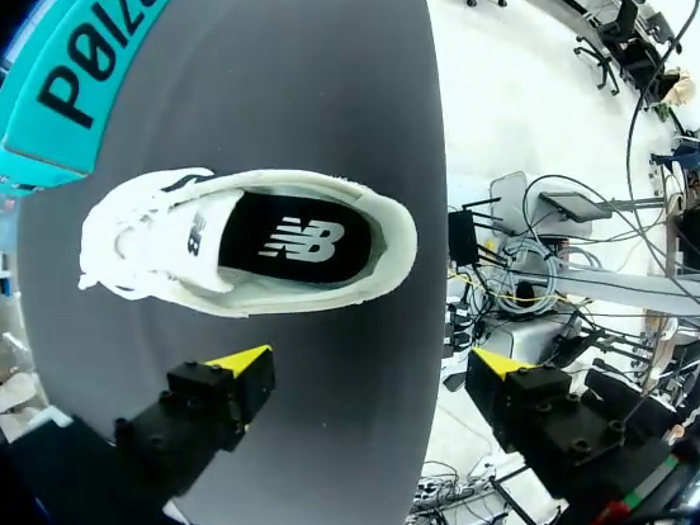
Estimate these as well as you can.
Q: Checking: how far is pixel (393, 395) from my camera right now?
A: 24.5cm.
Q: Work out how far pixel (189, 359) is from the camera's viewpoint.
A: 21.9cm.
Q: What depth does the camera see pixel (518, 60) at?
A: 108.2cm.
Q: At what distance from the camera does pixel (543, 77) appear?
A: 111.0cm.
